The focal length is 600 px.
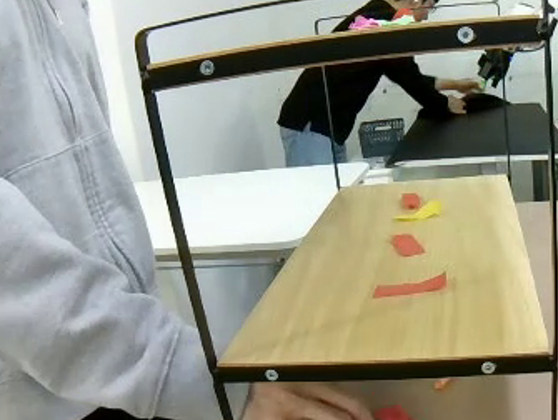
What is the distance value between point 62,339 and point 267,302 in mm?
150

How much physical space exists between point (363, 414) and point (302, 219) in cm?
74.0

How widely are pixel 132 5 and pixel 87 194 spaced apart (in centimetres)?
157.6

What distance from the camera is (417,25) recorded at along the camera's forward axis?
272 millimetres

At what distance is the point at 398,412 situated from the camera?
0.529m

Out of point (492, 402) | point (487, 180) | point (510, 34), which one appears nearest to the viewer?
point (510, 34)

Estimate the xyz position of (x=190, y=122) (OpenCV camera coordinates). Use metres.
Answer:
(-0.333, -0.326, 2.216)

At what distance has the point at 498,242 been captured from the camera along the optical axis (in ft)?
1.515

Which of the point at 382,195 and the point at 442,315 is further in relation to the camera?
the point at 382,195

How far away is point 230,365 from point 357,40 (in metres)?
0.205

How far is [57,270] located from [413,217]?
1.067ft

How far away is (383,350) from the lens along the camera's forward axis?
0.340 m

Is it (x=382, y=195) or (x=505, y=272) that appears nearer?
(x=505, y=272)

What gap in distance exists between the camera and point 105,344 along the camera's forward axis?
413 millimetres

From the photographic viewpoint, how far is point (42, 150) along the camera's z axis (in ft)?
1.682

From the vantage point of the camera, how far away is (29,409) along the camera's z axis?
19.38 inches

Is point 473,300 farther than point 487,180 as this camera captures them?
No

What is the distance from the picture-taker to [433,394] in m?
0.545

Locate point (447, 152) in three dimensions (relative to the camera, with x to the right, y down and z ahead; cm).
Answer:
(52.8, -19.0, 185.8)

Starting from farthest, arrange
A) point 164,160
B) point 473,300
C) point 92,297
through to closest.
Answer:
point 92,297 → point 473,300 → point 164,160

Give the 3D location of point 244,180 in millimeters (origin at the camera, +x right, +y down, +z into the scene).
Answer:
(-97, -80, 1627)

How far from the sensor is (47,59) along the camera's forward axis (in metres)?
0.546

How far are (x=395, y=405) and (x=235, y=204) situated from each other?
91.2 cm
